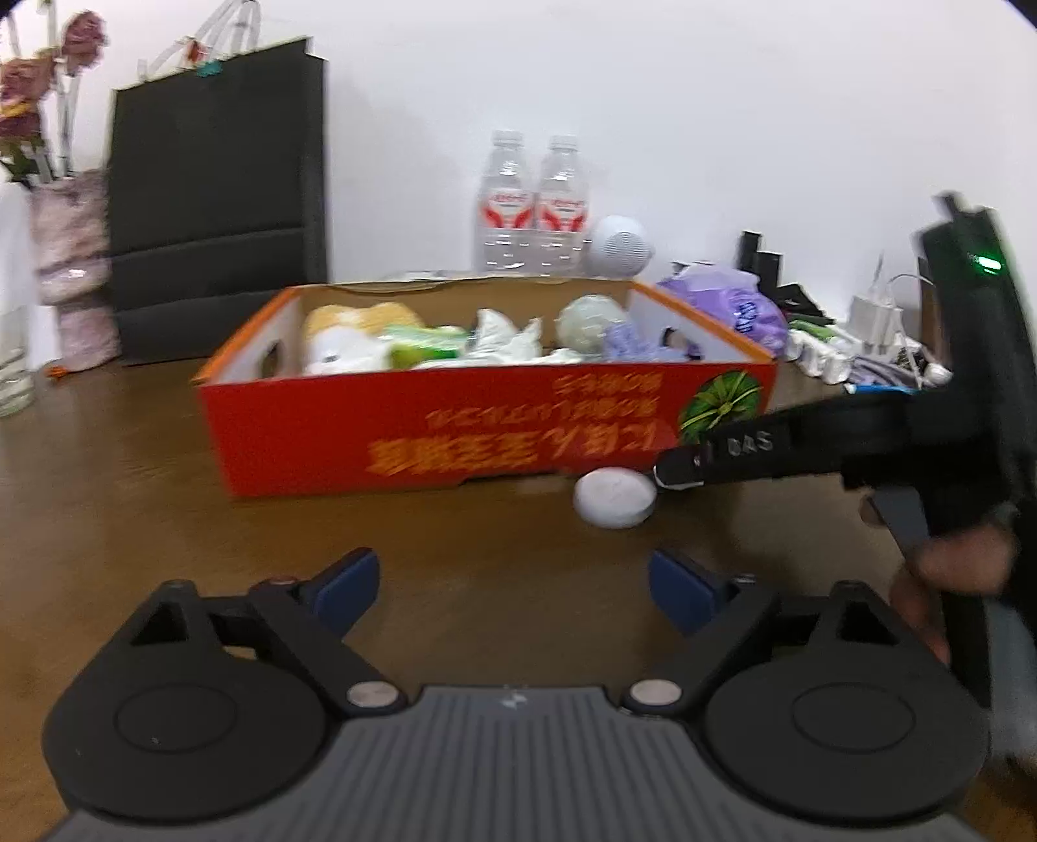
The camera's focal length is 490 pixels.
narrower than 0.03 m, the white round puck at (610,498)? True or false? False
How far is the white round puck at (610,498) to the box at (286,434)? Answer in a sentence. The Euclidean distance from the white round puck at (610,498) to the box at (286,434) measures 0.16 m.
